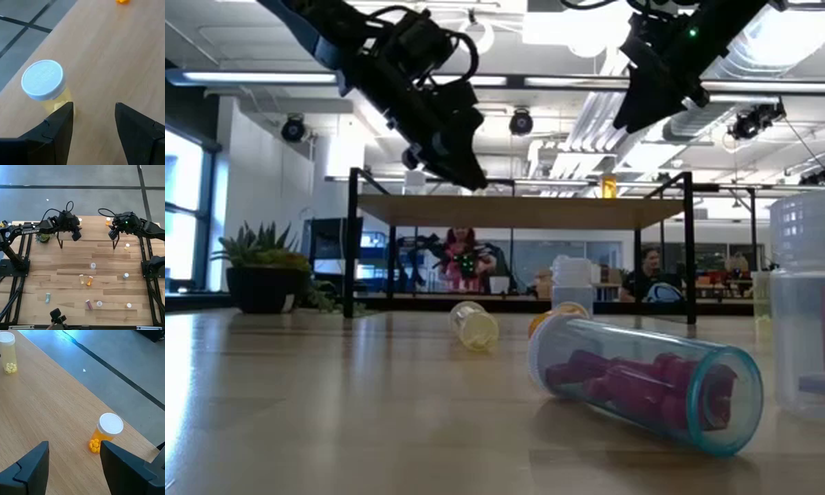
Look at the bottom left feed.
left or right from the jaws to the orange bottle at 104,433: Right
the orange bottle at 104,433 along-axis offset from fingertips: 2.4 in
